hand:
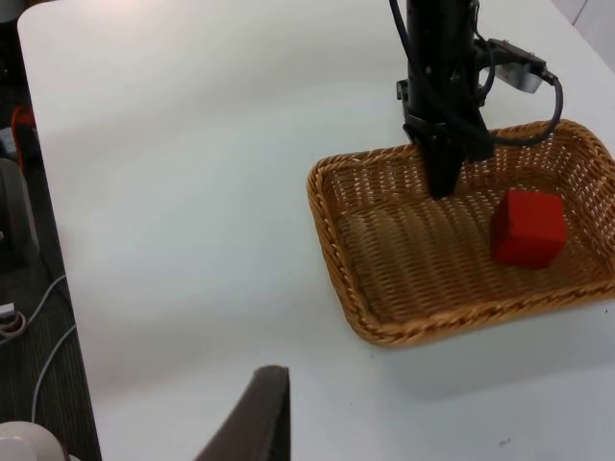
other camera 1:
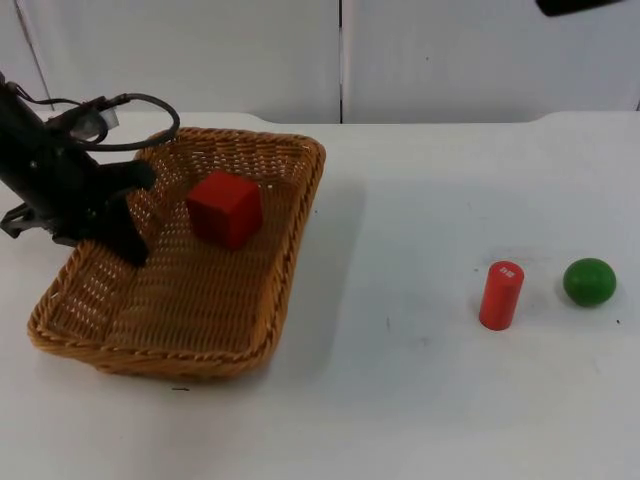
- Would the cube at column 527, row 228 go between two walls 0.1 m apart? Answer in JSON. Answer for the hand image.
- {"result": true}
